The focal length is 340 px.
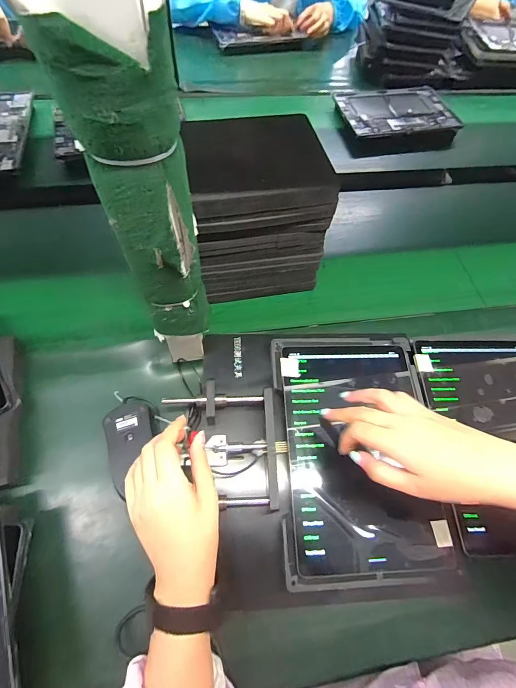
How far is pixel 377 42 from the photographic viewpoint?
0.818m

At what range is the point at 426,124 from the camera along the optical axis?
2.459 ft

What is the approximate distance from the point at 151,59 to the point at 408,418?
0.308 metres

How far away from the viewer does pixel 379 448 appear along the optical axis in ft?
0.976

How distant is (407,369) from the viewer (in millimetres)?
448

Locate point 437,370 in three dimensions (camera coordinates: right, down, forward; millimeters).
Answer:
(239, 35, 451)

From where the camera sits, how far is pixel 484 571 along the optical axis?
355 millimetres

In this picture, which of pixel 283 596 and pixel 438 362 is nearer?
pixel 283 596

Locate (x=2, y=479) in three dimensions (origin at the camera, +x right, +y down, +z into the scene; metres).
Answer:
(-0.273, 0.145, 0.363)

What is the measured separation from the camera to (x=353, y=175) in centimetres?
74.4

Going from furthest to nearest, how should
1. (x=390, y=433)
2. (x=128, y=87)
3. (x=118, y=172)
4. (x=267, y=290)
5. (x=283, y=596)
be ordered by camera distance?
1. (x=267, y=290)
2. (x=283, y=596)
3. (x=390, y=433)
4. (x=118, y=172)
5. (x=128, y=87)

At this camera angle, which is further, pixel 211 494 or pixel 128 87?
pixel 211 494

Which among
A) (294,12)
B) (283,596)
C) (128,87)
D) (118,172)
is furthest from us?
(294,12)

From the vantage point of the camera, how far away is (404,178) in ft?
2.352

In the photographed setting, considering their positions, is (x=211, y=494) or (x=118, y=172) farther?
(x=211, y=494)

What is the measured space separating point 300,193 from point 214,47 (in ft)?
2.712

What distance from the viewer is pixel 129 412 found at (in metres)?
0.405

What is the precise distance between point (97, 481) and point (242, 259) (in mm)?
327

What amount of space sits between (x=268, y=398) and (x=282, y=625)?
0.741ft

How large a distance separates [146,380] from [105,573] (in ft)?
0.711

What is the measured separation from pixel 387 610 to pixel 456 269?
51.5 centimetres

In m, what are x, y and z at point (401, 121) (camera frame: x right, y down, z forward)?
(0.319, -0.493, 0.753)

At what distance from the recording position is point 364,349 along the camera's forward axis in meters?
0.458
